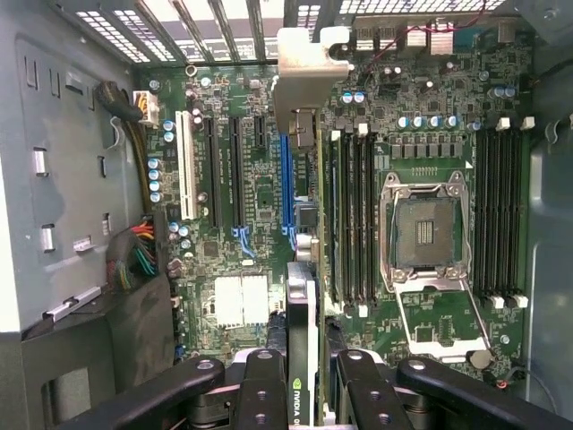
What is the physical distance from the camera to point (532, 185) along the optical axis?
0.297m

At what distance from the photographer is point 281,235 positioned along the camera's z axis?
0.300m

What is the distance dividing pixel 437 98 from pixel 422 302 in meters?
0.173

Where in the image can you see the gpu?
(302, 305)

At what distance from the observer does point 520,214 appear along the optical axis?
0.300 meters

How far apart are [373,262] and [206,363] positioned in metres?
0.224

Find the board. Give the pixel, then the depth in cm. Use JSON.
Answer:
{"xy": [242, 224], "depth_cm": 29.0}

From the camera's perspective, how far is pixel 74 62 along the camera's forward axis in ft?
0.675

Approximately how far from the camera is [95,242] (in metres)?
0.223

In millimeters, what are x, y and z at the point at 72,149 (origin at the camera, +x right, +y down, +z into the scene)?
(-123, -40, 202)

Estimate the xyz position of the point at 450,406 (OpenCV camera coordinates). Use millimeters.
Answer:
(42, 48, 89)

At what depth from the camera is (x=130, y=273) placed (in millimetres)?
238

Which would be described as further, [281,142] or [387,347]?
[387,347]

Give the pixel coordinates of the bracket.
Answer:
[304, 63]

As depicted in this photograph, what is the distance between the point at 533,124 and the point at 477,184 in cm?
6.0

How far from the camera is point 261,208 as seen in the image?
297 millimetres

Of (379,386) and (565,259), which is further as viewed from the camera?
(565,259)

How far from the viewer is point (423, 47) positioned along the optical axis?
263mm

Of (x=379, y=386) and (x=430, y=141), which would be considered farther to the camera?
(x=430, y=141)

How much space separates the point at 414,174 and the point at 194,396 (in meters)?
0.257
